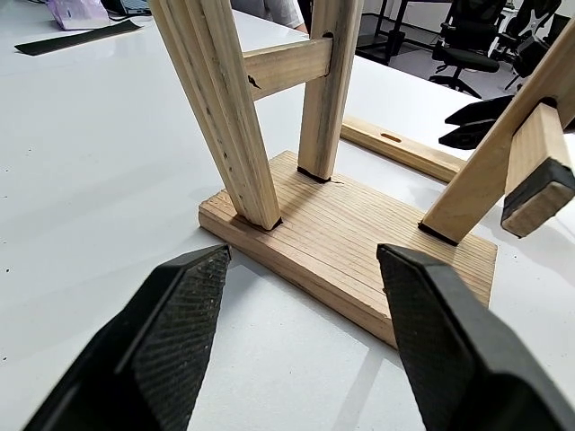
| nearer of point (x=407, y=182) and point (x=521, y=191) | Point (x=521, y=191) |
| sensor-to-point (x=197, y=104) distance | 16 centimetres |
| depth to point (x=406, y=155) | 36 centimetres |
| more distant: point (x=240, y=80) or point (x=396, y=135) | Point (x=396, y=135) |
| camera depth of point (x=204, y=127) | 17 centimetres |
